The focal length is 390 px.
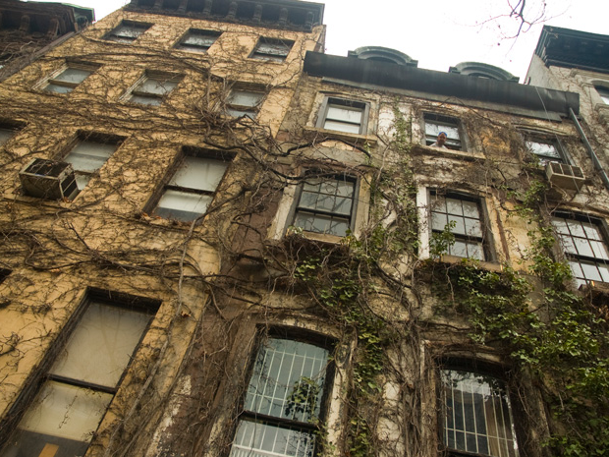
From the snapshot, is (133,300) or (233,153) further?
(233,153)

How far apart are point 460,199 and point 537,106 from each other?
4.91m

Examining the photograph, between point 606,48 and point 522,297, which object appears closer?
point 522,297

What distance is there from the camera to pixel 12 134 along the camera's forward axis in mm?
8305

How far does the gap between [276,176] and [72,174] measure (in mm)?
3655

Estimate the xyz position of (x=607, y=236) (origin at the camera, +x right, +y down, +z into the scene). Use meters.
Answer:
(5.78, 0.15, 7.58)

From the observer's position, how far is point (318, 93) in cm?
1037

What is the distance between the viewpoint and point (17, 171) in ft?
23.1

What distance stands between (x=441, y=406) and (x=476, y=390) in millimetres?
631

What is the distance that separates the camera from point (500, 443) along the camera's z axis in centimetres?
497

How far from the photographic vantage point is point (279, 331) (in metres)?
5.56

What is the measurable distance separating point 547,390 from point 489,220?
3.22m

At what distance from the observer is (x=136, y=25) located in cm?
1319

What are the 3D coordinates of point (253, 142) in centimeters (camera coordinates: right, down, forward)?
(-105, -179, 798)

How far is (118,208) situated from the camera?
21.6 ft

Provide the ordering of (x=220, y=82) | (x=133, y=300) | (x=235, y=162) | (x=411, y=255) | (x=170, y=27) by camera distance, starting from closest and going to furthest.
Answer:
(x=133, y=300)
(x=411, y=255)
(x=235, y=162)
(x=220, y=82)
(x=170, y=27)

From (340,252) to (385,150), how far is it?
3229mm

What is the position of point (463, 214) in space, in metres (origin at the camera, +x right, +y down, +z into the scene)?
(3.11, -0.27, 7.70)

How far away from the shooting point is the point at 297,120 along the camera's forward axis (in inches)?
362

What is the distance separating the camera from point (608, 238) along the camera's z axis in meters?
7.54

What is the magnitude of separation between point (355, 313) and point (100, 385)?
3443mm

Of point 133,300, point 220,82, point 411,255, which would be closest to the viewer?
point 133,300

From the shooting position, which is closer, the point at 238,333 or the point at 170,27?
the point at 238,333
